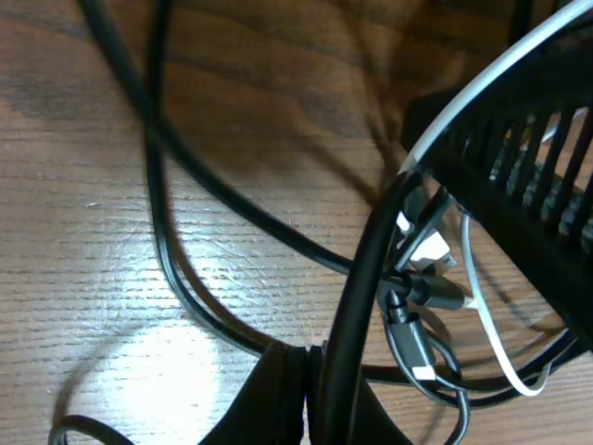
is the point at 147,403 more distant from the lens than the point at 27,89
yes
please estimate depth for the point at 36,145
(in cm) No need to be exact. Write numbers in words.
eleven centimetres
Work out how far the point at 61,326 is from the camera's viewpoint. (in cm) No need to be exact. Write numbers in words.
thirteen centimetres
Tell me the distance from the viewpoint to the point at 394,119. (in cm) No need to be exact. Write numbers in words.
thirteen centimetres
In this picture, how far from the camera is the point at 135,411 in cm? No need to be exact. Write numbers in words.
fifteen centimetres
